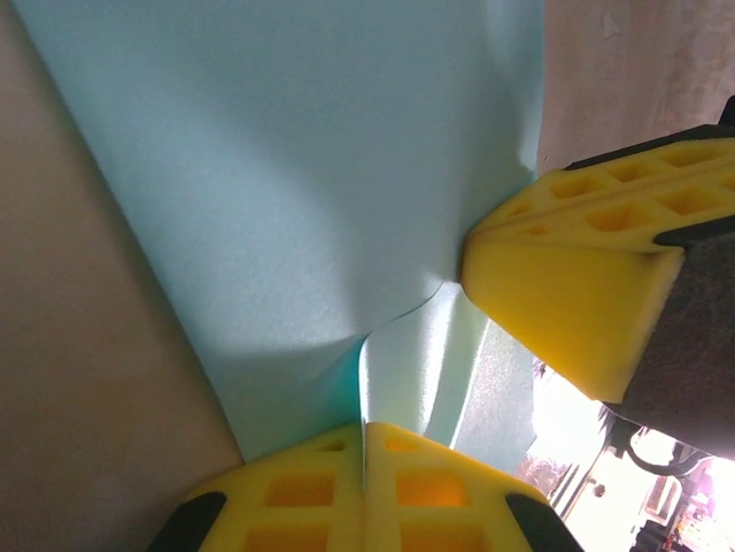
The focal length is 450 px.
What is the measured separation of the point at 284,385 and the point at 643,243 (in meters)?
0.07

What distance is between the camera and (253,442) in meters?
0.07

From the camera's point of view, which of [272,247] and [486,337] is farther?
[486,337]

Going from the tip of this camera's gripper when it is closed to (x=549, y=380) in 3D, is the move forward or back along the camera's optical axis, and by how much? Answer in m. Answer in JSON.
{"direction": "forward", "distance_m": 0.083}

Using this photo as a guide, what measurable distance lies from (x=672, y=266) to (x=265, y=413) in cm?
7.0

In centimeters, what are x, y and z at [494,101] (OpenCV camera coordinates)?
(2.9, -3.8, 9.6)

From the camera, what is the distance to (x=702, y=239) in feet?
0.23

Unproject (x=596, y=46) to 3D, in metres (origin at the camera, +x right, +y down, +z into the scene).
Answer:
(0.066, -0.065, 0.124)

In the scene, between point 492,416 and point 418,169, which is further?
point 492,416

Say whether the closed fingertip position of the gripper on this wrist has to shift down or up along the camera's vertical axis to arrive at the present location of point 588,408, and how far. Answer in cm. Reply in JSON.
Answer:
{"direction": "down", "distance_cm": 3.5}

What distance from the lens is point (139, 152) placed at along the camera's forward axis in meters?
0.05

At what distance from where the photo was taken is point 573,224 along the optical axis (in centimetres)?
9.0

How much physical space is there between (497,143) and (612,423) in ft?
0.93

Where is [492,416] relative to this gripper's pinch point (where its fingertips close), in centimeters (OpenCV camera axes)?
(4.1, 0.9, 5.0)

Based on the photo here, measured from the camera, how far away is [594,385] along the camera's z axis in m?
0.09

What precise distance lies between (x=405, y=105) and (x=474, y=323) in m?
0.06

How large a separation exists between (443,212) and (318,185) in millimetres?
35

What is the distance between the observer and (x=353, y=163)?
72 mm

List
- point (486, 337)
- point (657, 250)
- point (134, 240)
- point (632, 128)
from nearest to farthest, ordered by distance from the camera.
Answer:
point (134, 240), point (657, 250), point (486, 337), point (632, 128)

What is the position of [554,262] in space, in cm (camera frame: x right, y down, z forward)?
(3.7, -0.3, 8.5)

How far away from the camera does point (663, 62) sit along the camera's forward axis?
169 millimetres

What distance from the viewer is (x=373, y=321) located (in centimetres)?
8.8

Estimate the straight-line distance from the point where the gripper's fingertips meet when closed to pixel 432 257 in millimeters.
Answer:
42

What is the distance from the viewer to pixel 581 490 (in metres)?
0.29

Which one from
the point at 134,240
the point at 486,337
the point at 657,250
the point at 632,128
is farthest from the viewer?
the point at 632,128

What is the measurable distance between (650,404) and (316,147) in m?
0.08
